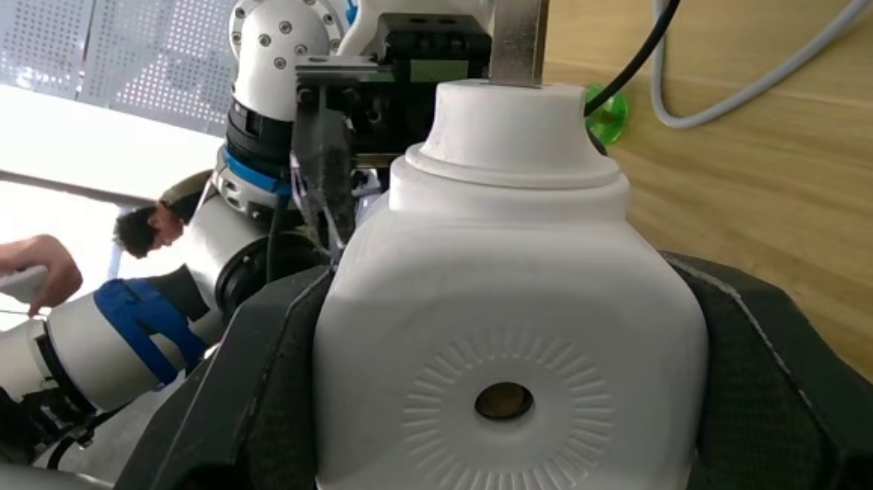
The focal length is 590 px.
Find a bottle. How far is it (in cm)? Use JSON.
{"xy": [511, 349], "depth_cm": 8.0}
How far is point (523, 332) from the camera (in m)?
0.079
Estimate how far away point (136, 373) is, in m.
0.317
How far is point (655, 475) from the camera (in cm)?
8.6
